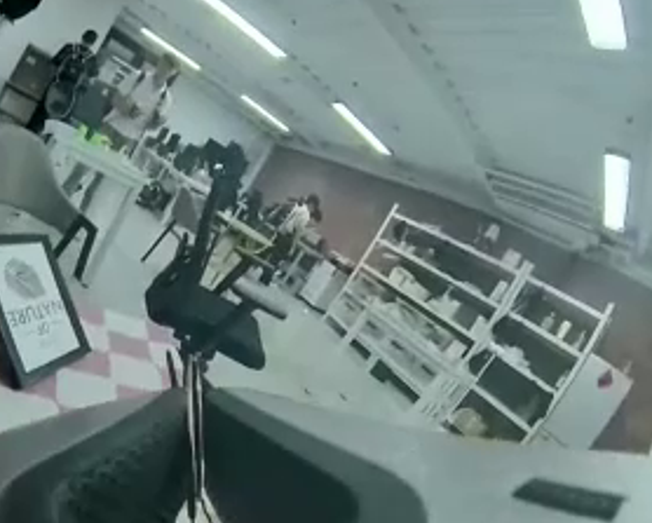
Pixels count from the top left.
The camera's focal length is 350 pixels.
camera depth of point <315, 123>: 471 centimetres.
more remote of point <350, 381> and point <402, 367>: Point <350, 381>.
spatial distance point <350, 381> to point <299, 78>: 367 centimetres.
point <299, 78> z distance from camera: 437 centimetres.
